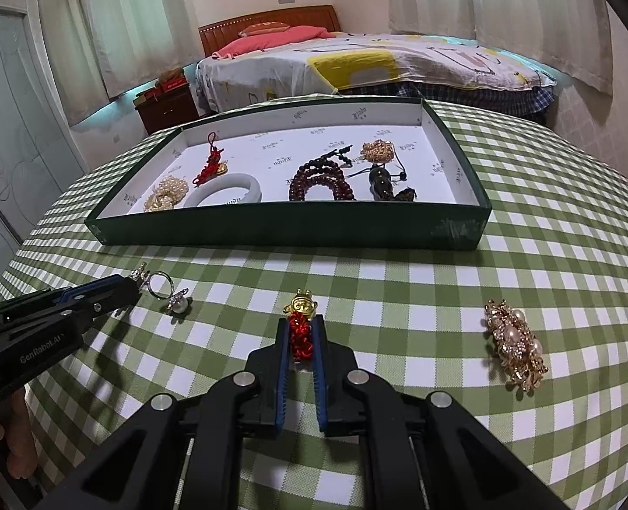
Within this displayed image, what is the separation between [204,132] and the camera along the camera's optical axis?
32.4 cm

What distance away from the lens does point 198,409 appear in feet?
0.199

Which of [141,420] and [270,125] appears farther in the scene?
[270,125]

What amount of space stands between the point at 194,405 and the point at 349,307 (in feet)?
0.299

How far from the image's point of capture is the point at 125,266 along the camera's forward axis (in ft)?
0.607

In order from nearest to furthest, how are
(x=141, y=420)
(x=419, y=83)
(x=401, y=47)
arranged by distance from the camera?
(x=141, y=420)
(x=419, y=83)
(x=401, y=47)

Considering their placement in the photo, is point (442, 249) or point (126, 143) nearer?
point (442, 249)

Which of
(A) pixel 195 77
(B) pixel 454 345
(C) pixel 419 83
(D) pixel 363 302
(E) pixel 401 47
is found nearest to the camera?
(B) pixel 454 345

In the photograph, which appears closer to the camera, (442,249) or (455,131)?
(442,249)

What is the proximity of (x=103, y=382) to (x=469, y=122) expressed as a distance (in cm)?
44.4

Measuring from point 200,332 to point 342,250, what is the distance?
96mm

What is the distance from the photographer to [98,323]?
0.483ft

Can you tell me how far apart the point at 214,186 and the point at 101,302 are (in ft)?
0.474

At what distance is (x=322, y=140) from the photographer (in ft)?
0.892

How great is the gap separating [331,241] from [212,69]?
173.0cm

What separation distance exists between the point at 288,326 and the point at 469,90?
2.876 feet

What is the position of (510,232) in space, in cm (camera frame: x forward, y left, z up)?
(15.3, -14.0, 1.7)

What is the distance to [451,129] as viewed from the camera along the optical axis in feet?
0.876

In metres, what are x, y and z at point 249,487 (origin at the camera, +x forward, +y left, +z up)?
(0.079, 0.026, -0.098)

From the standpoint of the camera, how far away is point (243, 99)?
0.885 meters

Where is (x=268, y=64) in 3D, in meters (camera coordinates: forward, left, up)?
(0.571, 0.113, 0.506)

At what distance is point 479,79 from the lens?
0.598m

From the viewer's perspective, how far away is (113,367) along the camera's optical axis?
122mm
